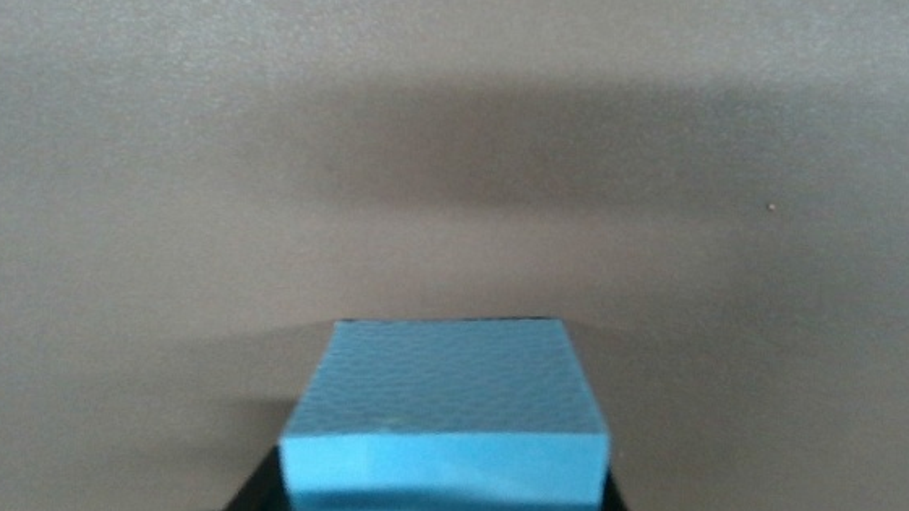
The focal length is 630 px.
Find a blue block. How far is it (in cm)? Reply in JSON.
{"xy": [444, 443], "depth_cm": 11.3}
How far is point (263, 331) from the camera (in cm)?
16.9
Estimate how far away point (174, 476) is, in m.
0.178
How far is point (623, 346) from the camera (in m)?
0.177
